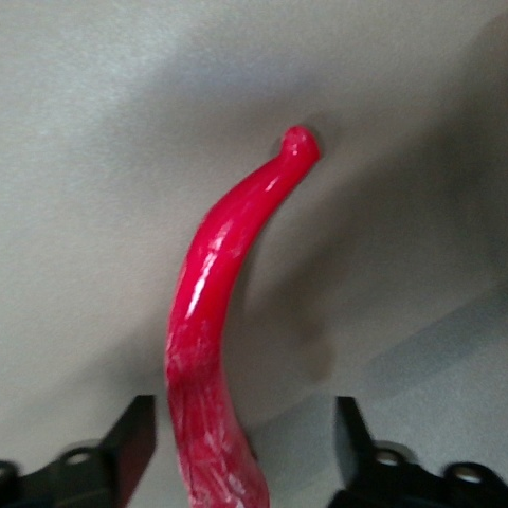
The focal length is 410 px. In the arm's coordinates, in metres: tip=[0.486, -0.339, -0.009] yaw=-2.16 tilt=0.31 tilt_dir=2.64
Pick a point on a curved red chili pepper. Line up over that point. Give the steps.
Curved red chili pepper: pixel (221, 473)
Where the gripper would land: (245, 413)
Error right in the picture ≈ -0.008 m
Error up in the picture ≈ -0.002 m
Picture right, in the arm's axes = (cos(yaw), sin(yaw)) = (cos(-2.16), sin(-2.16)) = (-0.556, -0.831)
Picture up, in the arm's axes = (-sin(yaw), cos(yaw)) = (0.831, -0.556)
Move = error right × picture right + error up × picture up = -0.008 × (-0.556, -0.831) + (-0.002) × (0.831, -0.556) = (0.003, 0.008) m
Target = tip + move = (0.486, -0.339) + (0.003, 0.008) = (0.489, -0.331) m
Length of the move = √(0.003² + 0.008²) = 0.009 m
Lined up already (within 0.02 m)? 0.009 < 0.02, so yes
